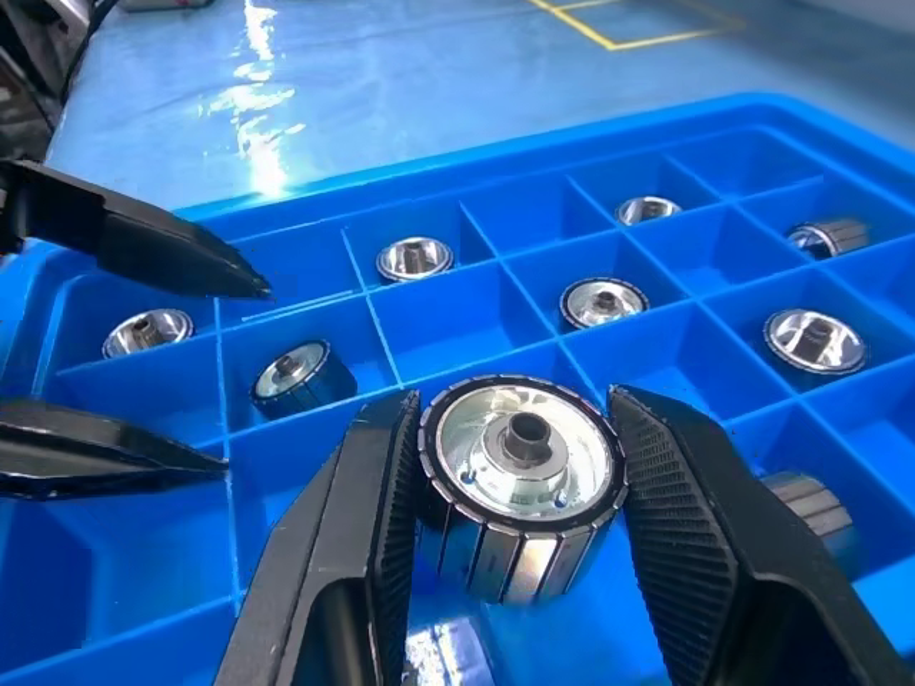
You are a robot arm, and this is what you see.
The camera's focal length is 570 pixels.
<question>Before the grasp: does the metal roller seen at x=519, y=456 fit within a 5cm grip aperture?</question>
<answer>yep</answer>
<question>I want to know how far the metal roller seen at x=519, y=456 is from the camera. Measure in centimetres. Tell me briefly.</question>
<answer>The z-distance from the camera to the metal roller seen at x=519, y=456 is 8.5cm.</answer>
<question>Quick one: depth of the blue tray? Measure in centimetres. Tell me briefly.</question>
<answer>The distance between the lens and the blue tray is 16.8cm.</answer>
